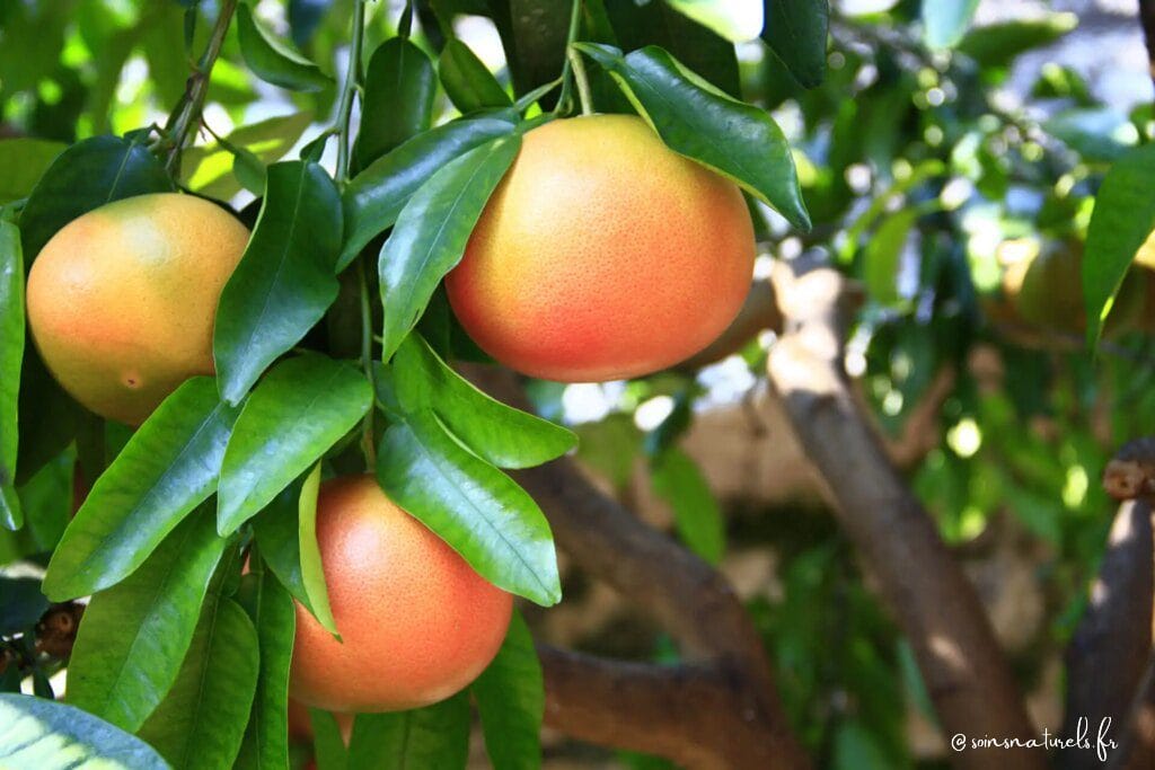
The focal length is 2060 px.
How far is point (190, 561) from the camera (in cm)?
74.4
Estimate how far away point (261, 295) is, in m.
0.75
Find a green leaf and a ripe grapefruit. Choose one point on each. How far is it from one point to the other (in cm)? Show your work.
Green leaf: at (280, 276), depth ≈ 75.8 cm
Ripe grapefruit: at (604, 254), depth ≈ 73.4 cm
Offset in the image plane ≈ 11.9 cm
Depth offset = 75.8 − 73.4 = 2.4 cm
Total distance = √(offset in the image plane² + depth offset²) = √(11.9² + 2.4²) = 12.1 cm
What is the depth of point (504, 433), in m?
0.75
